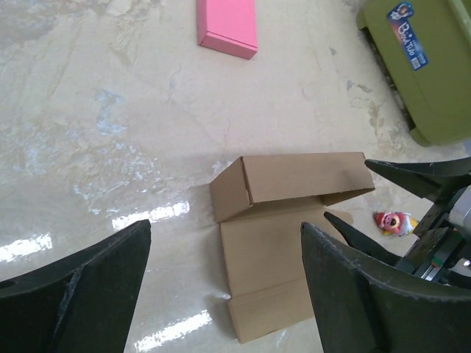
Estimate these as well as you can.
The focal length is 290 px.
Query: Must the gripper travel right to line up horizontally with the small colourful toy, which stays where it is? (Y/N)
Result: Y
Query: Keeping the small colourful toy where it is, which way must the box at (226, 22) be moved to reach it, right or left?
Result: right
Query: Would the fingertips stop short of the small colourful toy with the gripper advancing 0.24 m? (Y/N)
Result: N
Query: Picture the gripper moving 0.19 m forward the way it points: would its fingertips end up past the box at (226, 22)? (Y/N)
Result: N
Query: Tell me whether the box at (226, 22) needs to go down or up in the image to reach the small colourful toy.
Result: down
